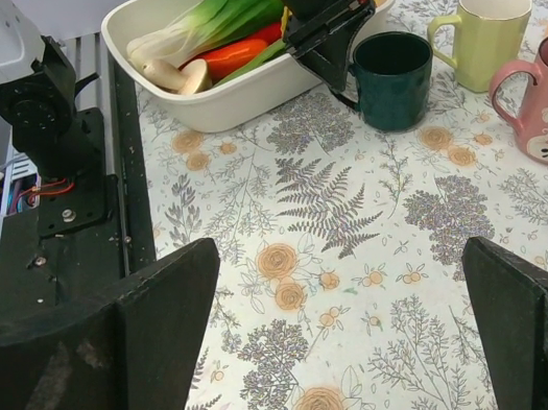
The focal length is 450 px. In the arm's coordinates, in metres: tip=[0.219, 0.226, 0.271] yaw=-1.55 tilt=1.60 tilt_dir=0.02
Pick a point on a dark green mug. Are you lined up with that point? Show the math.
Dark green mug: at (395, 90)
Going straight down, the gripper lands: below the image
Gap right in the image ≈ 0.048 m
Gap up in the image ≈ 0.317 m
Image right, in the arm's axes = (cos(yaw), sin(yaw)) = (cos(-1.55), sin(-1.55)) = (0.021, -1.000)
Image up, in the arm's axes = (-sin(yaw), cos(yaw)) = (1.000, 0.021)
Move = gap right * image right + gap up * image up = 0.048 * (0.021, -1.000) + 0.317 * (1.000, 0.021) = (0.318, -0.041) m
Goal = tip + move = (0.219, 0.226) + (0.318, -0.041) = (0.537, 0.185) m
Distance to move = sqrt(0.318^2 + (-0.041)^2) = 0.321 m
Lined up (within 0.02 m)? 0.321 >= 0.02, so no
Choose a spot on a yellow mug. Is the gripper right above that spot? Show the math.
Yellow mug: at (490, 22)
Going straight down, the gripper lands: below the image
Gap right in the image ≈ 0.154 m
Gap up in the image ≈ 0.379 m
Image right, in the arm's axes = (cos(yaw), sin(yaw)) = (cos(-1.55), sin(-1.55)) = (0.021, -1.000)
Image up, in the arm's axes = (-sin(yaw), cos(yaw)) = (1.000, 0.021)
Move = gap right * image right + gap up * image up = 0.154 * (0.021, -1.000) + 0.379 * (1.000, 0.021) = (0.382, -0.146) m
Goal = tip + move = (0.219, 0.226) + (0.382, -0.146) = (0.601, 0.080) m
Distance to move = sqrt(0.382^2 + (-0.146)^2) = 0.409 m
Lined up (within 0.02 m)? 0.409 >= 0.02, so no
